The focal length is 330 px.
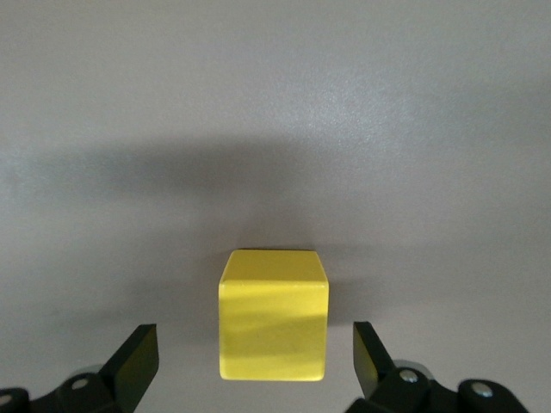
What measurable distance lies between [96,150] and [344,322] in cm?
17.1

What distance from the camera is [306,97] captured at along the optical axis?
17.6 centimetres

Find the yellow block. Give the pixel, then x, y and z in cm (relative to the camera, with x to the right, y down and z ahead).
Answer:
(274, 314), at (-0.2, 4.8, 15.1)

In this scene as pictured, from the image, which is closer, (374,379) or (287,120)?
(374,379)

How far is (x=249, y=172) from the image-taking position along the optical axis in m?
0.182

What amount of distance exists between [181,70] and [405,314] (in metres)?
0.187

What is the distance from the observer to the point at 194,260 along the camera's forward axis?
0.191m

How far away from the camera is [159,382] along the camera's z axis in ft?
0.670

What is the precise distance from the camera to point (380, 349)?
0.402 feet

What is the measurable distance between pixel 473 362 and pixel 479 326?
2.4 centimetres

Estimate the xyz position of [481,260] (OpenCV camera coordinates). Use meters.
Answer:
(0.118, 0.030, 0.192)

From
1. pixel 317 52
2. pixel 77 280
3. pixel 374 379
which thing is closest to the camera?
pixel 374 379

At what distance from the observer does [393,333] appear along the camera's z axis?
0.654 ft

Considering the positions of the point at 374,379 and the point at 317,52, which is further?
the point at 317,52

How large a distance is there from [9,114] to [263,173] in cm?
13.9

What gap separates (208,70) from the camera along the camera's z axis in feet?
0.567

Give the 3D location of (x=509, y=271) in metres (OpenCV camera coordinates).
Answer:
(0.135, 0.037, 0.193)

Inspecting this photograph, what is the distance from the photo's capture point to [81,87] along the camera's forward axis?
17.4 cm
